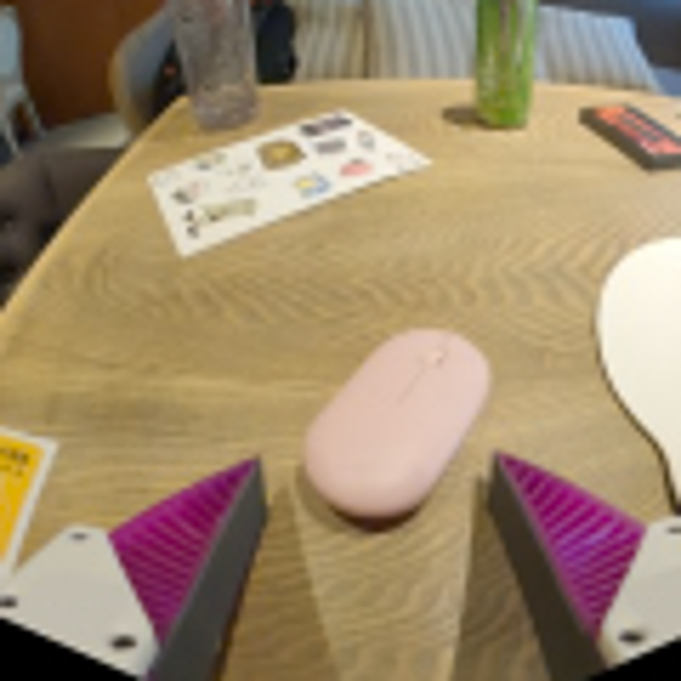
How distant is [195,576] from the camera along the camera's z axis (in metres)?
0.10

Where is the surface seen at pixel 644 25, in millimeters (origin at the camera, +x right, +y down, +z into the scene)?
(938, -941, 1079)

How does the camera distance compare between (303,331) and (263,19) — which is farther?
(263,19)

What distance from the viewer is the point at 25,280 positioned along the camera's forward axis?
0.34 m

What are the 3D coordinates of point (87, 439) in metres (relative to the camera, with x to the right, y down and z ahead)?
(-0.132, 0.056, 0.234)

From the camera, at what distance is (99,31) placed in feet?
8.17

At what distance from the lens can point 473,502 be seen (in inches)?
7.74

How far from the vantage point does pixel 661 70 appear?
42.88 inches

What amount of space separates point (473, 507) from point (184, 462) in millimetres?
132

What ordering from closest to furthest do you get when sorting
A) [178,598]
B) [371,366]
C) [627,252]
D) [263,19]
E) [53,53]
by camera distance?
1. [178,598]
2. [371,366]
3. [627,252]
4. [263,19]
5. [53,53]

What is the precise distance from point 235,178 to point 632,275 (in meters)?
0.32

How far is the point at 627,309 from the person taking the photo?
0.25 metres

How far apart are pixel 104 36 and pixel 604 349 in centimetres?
345.2

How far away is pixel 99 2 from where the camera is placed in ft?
7.71

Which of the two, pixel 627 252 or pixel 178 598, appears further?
pixel 627 252

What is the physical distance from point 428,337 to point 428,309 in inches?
1.81

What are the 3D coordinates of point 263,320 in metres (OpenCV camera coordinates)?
(-0.044, -0.011, 0.283)

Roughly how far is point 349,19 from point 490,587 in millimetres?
1378

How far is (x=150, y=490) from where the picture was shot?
0.698 feet

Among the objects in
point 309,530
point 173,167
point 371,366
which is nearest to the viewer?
point 309,530

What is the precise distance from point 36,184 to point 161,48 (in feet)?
2.49

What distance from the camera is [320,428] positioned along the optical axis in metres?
0.21

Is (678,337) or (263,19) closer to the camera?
(678,337)
